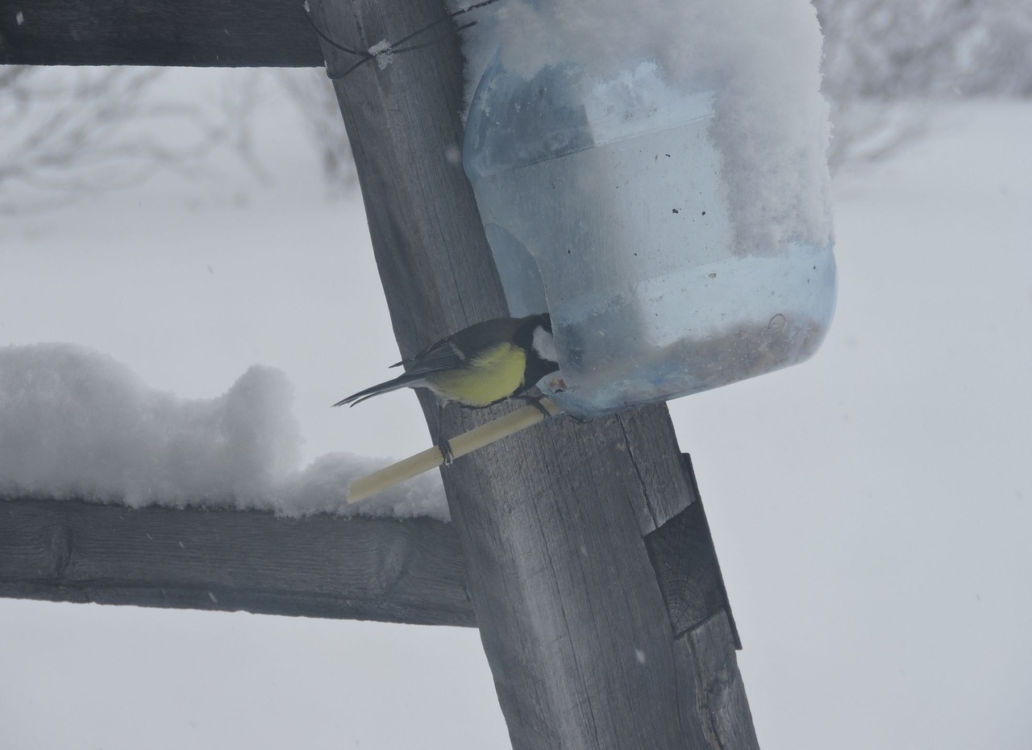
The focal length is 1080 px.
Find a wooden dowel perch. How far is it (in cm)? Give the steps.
Location: (457, 450)
Endpoints: (348, 495), (556, 405)
Size in the image = sqrt((556 - 348)^2 + (495 - 405)^2) = 227 px
Real size: about 12.4 cm
Depth = focal length * real size / size in the image = 1080 * 12.4 / 227 = 59.0 cm
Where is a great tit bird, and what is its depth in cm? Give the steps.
Location: (478, 364)
Endpoints: (335, 406), (552, 342)
Size in the image = sqrt((552 - 335)^2 + (406 - 342)^2) = 226 px
Real size: about 12.8 cm
Depth = focal length * real size / size in the image = 1080 * 12.8 / 226 = 61.2 cm
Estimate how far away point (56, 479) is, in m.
0.792
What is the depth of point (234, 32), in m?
0.687
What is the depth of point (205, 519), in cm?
76.3
